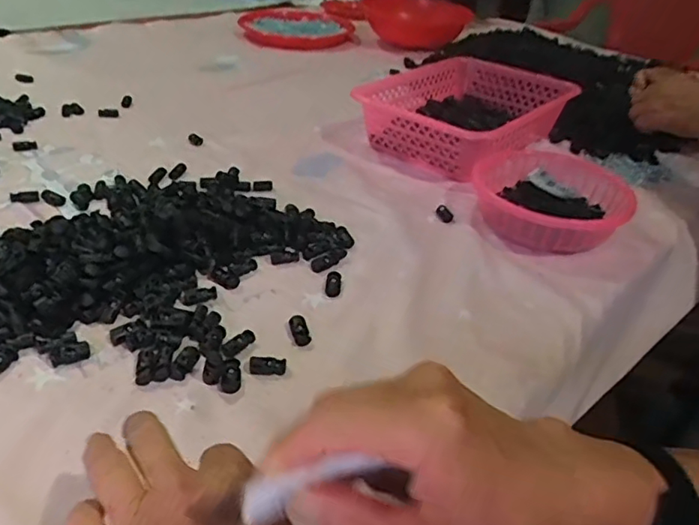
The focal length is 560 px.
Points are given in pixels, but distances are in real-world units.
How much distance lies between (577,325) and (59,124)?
0.689 m

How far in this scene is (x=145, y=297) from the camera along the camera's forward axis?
1.533ft

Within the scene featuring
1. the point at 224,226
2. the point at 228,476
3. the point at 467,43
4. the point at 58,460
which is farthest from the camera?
the point at 467,43

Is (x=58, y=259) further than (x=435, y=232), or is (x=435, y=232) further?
(x=435, y=232)

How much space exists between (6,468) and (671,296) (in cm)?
61.8

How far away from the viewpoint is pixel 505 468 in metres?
0.222

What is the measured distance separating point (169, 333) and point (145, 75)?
0.639 m

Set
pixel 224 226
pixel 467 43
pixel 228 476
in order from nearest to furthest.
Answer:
pixel 228 476
pixel 224 226
pixel 467 43

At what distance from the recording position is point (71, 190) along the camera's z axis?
604 mm

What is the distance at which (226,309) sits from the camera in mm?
477

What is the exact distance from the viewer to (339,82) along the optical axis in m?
1.036

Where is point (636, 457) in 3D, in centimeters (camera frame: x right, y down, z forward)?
(14.5, 9.9, 28.5)

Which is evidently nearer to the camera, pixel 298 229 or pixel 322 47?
pixel 298 229

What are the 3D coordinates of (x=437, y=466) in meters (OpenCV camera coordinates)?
(0.034, 0.078, 0.216)

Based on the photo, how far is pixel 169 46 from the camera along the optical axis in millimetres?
1042

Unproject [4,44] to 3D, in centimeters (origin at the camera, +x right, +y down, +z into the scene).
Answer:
(-58.5, -37.0, 95.7)

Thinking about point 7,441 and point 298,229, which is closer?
point 7,441

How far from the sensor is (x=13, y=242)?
18.53 inches

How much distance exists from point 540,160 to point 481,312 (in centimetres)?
25.7

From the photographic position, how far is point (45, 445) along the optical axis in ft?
1.167

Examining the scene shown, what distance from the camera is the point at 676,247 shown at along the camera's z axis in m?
0.598

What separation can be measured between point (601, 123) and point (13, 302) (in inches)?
30.67

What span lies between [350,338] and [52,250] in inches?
10.23
